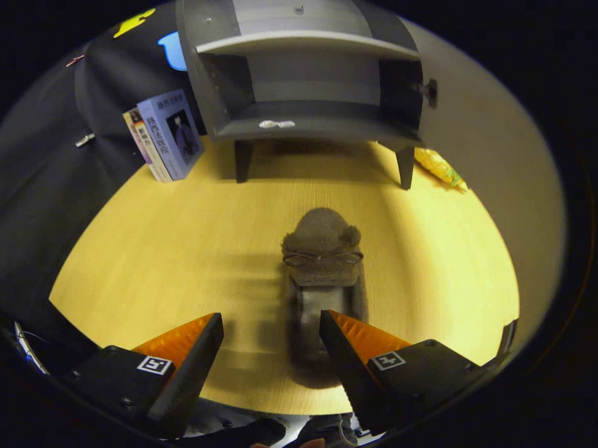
### Who is nearer to the camera, the grey shoe cabinet near (303, 81) or the wooden table near (166, 249)?
wooden table

### How far back from the lens is the spot at (275, 98)? (in inches) Digits only.
18.2

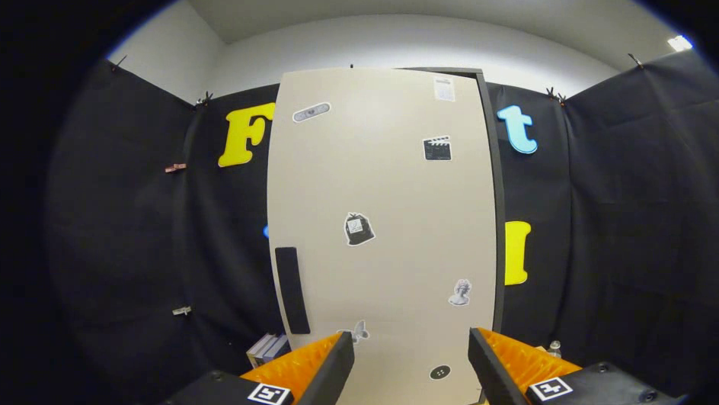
### Who is nearer to the camera, the tall beige shoe cabinet door near (384, 241) or the square black-and-white coded marker near (270, 393)?
square black-and-white coded marker

### How far back from the lens is the spot at (556, 233)? (in inches) Digits only.
36.7

